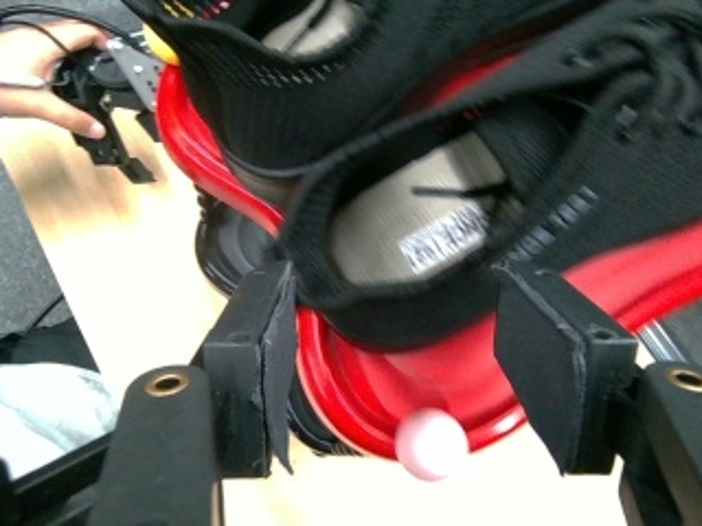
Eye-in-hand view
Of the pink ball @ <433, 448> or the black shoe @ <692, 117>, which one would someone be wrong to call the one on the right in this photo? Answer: The pink ball.
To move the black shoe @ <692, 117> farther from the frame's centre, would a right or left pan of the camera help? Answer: Left.
